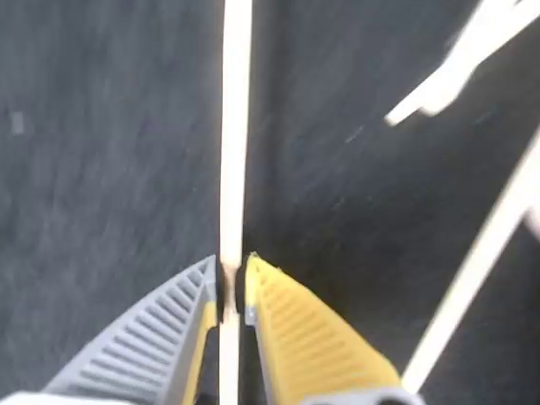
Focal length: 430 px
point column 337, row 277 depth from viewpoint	0.141 metres
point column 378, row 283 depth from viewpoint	0.142 metres
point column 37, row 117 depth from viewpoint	0.122 metres
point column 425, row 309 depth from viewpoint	0.146 metres
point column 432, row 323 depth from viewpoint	0.148 metres
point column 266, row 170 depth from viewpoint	0.128 metres
